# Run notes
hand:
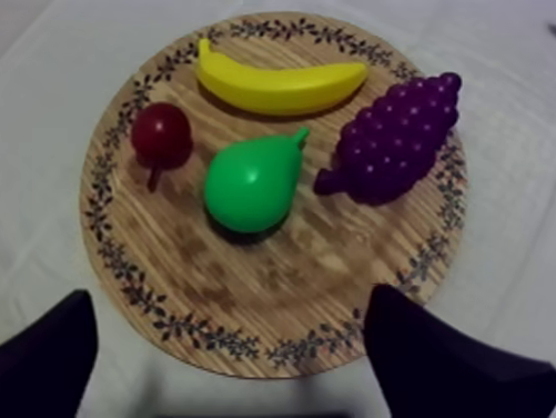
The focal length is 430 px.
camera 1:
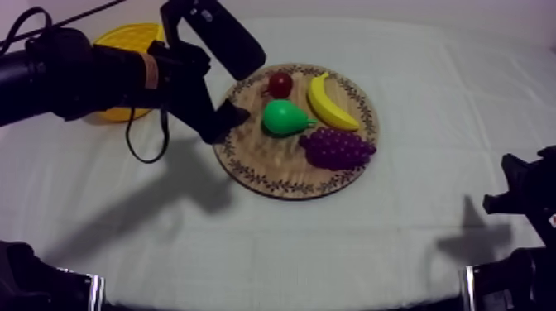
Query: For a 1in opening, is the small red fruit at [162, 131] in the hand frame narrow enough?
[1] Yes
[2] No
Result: [2] No
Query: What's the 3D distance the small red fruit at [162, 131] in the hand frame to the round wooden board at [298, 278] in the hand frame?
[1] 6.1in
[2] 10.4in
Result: [1] 6.1in
